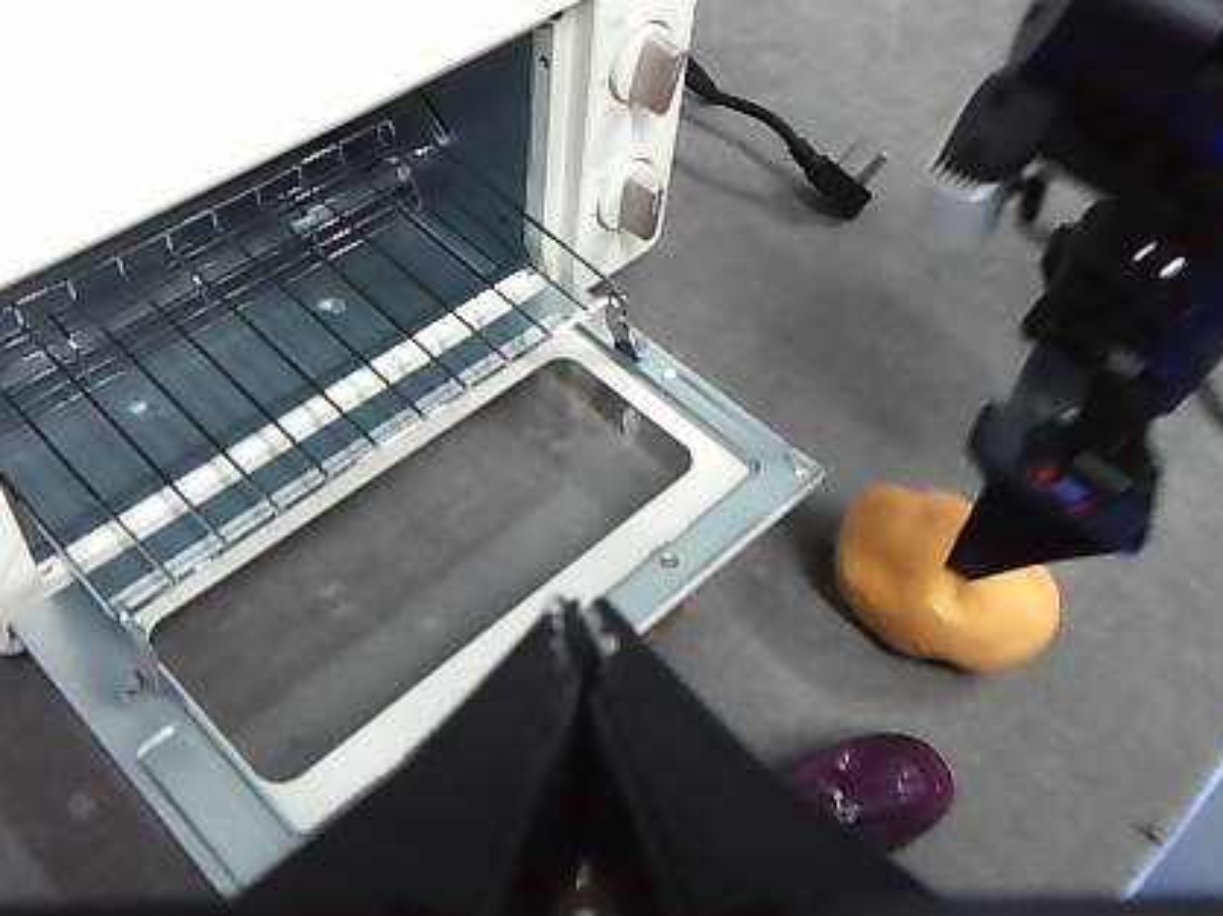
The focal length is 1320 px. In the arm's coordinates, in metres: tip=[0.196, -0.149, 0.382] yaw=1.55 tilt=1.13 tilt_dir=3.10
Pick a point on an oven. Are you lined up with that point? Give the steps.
Oven: at (124, 57)
Where the gripper would land if lowered straight down: below the picture
Error right in the picture ≈ -0.153 m
Error up in the picture ≈ 0.341 m
Picture right, in the arm's axes = (cos(yaw), sin(yaw)) = (cos(1.55), sin(1.55)) = (0.021, 1.000)
Picture up, in the arm's axes = (-sin(yaw), cos(yaw)) = (-1.000, 0.021)
Move = error right × picture right + error up × picture up = -0.153 × (0.021, 1.000) + 0.341 × (-1.000, 0.021) = (-0.344, -0.146) m
Goal = tip + move = (0.196, -0.149) + (-0.344, -0.146) = (-0.148, -0.295) m
Distance to move = √((-0.344)² + (-0.146)²) = 0.374 m
Lined up (within 0.02 m)? 0.374 ≥ 0.02, so no
